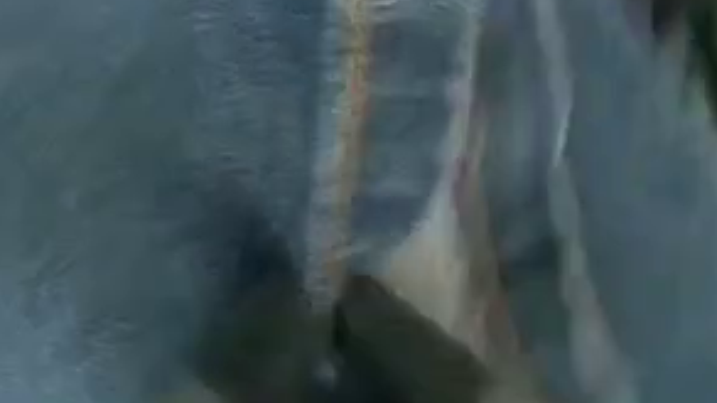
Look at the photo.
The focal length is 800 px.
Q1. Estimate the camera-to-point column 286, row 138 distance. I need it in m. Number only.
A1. 0.096

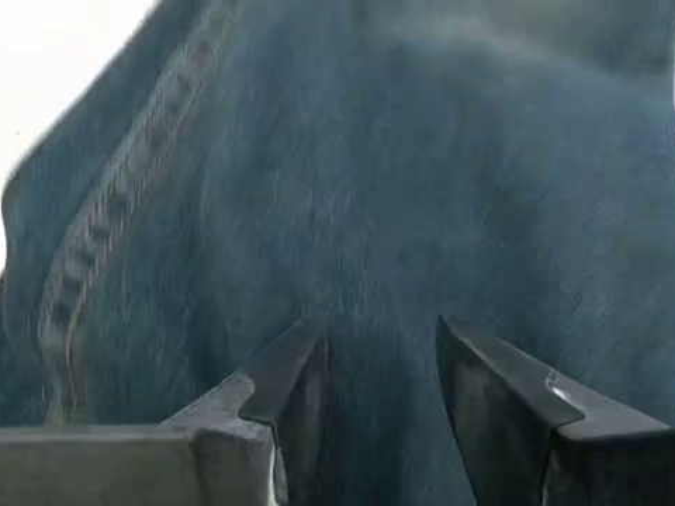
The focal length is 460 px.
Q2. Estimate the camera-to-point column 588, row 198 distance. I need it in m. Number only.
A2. 0.148

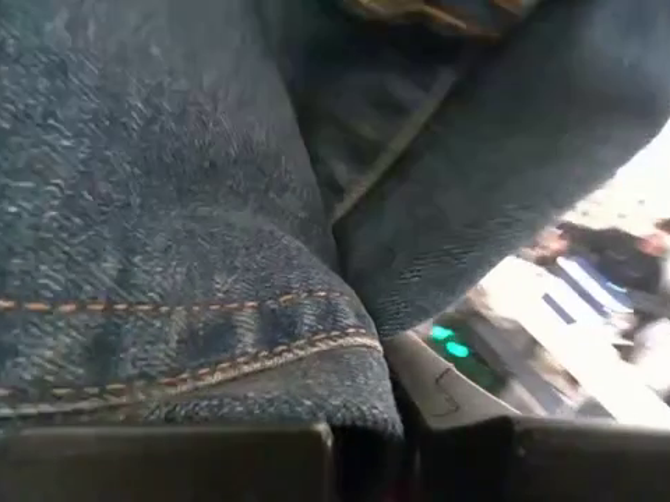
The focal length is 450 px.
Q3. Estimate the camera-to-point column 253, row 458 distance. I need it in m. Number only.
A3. 0.034

